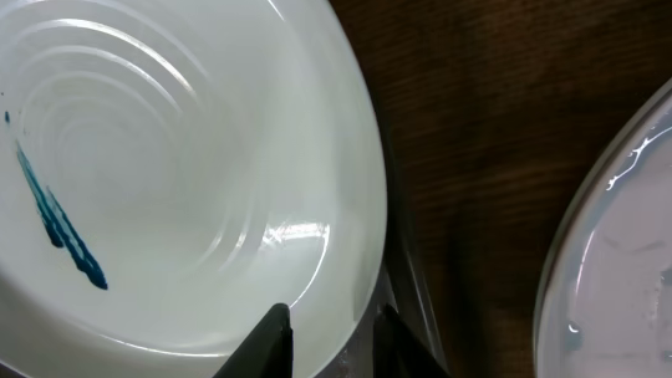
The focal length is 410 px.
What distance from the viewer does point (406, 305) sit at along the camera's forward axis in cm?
13.7

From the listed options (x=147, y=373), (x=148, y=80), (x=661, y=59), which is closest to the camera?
(x=661, y=59)

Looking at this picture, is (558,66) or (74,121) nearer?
(558,66)

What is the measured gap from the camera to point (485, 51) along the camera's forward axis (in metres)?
0.111

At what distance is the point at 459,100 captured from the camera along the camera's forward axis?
116mm

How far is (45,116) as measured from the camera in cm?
13.3

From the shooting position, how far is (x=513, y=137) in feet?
0.379

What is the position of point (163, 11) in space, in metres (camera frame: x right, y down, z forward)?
(-0.051, -0.053, 0.117)

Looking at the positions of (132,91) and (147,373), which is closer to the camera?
(132,91)

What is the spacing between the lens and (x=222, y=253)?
0.141 meters

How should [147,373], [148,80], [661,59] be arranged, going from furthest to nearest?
[147,373], [148,80], [661,59]

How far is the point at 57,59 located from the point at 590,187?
0.541ft

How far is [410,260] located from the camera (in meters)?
0.132

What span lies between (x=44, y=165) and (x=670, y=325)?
0.676 feet

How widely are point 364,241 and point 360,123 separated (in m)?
0.037

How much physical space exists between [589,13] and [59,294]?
20.2cm

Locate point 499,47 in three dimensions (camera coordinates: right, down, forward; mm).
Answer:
(45, -39, 110)

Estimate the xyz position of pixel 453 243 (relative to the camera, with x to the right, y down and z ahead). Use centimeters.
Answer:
(3.7, 1.7, 12.9)

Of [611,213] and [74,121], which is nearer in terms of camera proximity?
[611,213]

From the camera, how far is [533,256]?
12.4cm

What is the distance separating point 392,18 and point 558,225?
77 millimetres

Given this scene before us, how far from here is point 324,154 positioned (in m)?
0.121
